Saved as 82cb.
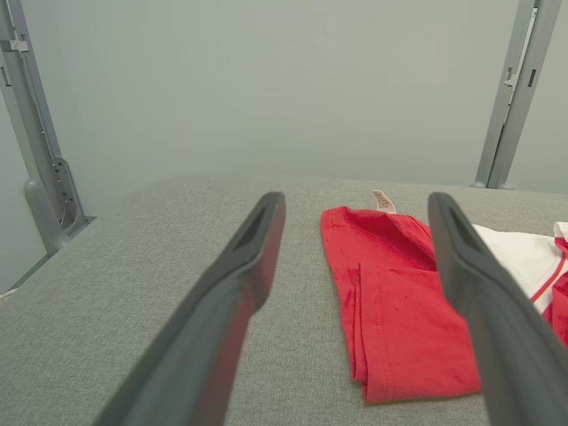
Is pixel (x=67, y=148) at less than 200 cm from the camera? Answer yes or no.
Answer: yes
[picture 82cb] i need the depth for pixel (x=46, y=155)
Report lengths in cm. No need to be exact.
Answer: 91 cm, roughly.
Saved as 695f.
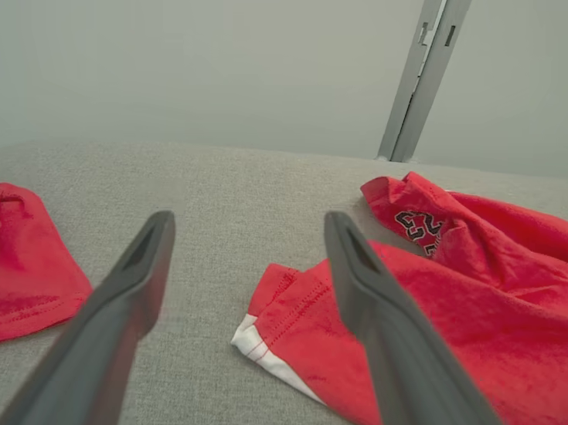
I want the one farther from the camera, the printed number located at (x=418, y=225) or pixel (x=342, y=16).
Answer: That's pixel (x=342, y=16).
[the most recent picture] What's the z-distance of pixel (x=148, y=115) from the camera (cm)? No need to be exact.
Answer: Depth: 72 cm.
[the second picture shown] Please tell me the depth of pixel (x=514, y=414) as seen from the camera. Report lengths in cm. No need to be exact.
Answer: About 20 cm.
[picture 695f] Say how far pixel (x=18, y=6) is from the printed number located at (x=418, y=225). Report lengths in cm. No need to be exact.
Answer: It comes to 74 cm.
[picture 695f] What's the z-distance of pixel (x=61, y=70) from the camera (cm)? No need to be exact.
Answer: About 66 cm.
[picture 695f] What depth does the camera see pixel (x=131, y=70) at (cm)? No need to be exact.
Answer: It's about 67 cm away.
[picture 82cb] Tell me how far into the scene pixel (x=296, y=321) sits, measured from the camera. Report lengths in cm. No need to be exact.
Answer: 30 cm from the camera.
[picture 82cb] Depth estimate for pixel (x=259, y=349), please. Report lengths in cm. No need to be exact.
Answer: It's 28 cm away.
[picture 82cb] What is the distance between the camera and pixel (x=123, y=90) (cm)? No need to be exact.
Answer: Pixel (x=123, y=90) sits about 81 cm away.
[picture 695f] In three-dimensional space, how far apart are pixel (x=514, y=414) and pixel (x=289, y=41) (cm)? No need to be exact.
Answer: Roughly 63 cm.
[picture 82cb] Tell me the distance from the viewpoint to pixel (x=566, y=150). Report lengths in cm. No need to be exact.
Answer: Approximately 70 cm.
